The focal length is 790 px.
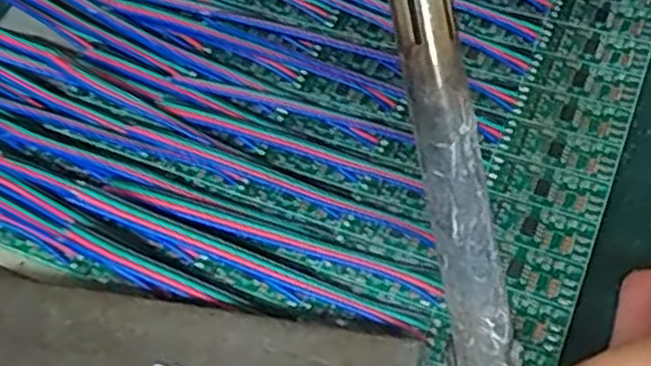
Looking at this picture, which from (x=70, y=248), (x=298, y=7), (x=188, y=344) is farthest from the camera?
(x=298, y=7)

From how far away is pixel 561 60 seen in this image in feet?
0.731

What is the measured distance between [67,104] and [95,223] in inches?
1.65

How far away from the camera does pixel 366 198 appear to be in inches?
8.56

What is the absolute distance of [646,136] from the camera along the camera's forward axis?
8.63 inches

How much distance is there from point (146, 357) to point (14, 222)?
0.065 m

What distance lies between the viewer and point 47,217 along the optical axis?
0.227 m

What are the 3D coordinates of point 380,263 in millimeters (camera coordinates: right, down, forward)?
(15, 21, 208)

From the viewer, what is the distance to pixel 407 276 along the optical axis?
0.673 ft

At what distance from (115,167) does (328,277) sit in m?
0.071

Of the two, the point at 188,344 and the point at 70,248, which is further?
the point at 70,248

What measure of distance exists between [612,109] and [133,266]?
5.41 inches

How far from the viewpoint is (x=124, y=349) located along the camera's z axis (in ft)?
0.636

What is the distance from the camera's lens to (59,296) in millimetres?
203

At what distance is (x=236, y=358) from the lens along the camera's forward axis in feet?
0.615

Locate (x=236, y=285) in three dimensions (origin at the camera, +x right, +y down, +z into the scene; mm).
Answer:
(-23, 26, 213)

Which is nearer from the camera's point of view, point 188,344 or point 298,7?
point 188,344

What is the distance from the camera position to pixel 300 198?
22.1 cm

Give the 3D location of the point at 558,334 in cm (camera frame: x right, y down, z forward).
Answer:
(5.7, 3.7, 19.1)

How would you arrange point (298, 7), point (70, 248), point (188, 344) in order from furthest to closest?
1. point (298, 7)
2. point (70, 248)
3. point (188, 344)

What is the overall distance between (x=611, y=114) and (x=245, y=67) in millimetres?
109

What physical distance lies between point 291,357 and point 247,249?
0.042 m
